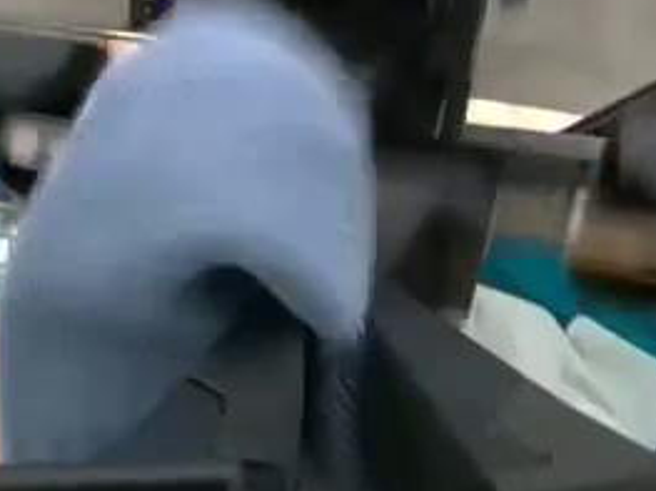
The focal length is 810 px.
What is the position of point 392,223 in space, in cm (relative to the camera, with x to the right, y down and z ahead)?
(1.3, -0.5, 16.4)

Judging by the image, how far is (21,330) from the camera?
0.330ft

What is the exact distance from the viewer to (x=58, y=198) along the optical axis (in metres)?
0.099

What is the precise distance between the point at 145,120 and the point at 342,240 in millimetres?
28

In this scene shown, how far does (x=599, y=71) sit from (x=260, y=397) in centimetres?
289.9

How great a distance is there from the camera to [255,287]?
9.6cm

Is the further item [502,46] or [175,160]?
[502,46]

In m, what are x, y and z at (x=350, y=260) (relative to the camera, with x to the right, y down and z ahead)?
(0.002, 0.002, 0.097)

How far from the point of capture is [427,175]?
166 millimetres

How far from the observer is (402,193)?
0.541ft

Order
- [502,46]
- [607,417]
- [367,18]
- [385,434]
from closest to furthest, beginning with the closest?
[385,434]
[367,18]
[607,417]
[502,46]

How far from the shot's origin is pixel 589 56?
283.2 centimetres

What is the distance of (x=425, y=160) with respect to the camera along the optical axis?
0.168 metres

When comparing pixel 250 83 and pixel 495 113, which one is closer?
pixel 250 83

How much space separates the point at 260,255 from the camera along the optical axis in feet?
0.303

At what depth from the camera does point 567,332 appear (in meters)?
0.548

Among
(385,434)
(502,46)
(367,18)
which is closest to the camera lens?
(385,434)

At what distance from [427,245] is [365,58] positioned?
40mm

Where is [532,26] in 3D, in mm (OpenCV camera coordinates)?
(750, -813, 2991)

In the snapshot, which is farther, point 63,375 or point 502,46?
point 502,46

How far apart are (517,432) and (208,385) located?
0.089ft

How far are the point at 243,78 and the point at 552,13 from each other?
10.579 feet

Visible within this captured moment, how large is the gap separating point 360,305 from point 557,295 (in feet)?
1.667
